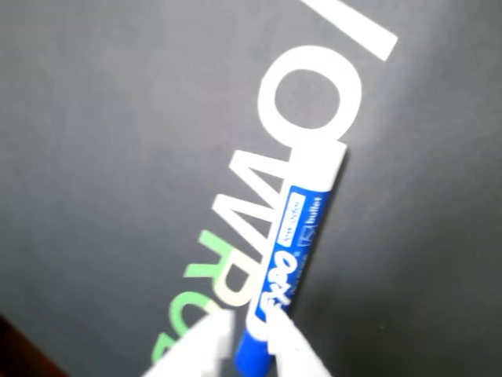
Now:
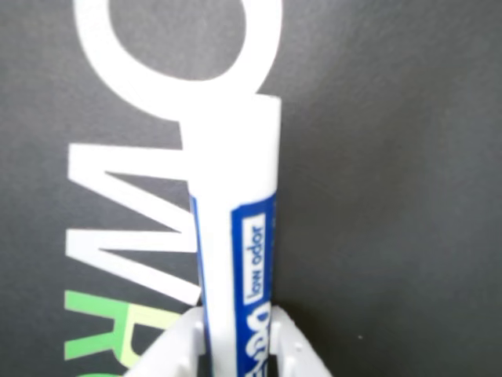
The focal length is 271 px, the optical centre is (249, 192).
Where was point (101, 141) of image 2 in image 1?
[251, 151]
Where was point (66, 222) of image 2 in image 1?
[219, 190]
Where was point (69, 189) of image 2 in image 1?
[227, 173]
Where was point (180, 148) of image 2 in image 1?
[288, 161]
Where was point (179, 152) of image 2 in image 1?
[287, 163]
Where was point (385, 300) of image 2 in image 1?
[406, 300]
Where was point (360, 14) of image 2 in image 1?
[405, 108]
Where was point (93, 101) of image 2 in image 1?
[254, 131]
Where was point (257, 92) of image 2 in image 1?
[338, 139]
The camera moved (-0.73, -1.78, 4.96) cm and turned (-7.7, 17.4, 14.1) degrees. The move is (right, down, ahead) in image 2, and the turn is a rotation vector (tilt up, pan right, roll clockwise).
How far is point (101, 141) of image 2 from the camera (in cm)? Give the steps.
Match in image 1: (251, 151)
Lens distortion: small
Corrected for the turn = (251, 151) rotated by (7.7, -17.4, -14.1) degrees = (150, 121)
Parallax in x = 150 - 101 = 49 px
Pixels from centre = 150 - 249 = -99 px
Depth = (focal length × move right - pixels from centre × move ahead) / parallax = (271 × (-0.73) - (-99) × 4.96) / 49 = (-197.83 - (-491.04)) / 49 = 293.21 / 49 = 6.0 cm
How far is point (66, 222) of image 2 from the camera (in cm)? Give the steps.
Match in image 1: (219, 190)
Lens distortion: small
Corrected for the turn = (219, 190) rotated by (7.7, -17.4, -14.1) degrees = (126, 171)
Parallax in x = 126 - 66 = 60 px
Pixels from centre = 126 - 249 = -123 px
Depth = (focal length × move right - pixels from centre × move ahead) / parallax = (271 × (-0.73) - (-123) × 4.96) / 60 = (-197.83 - (-610.08)) / 60 = 412.25 / 60 = 6.9 cm
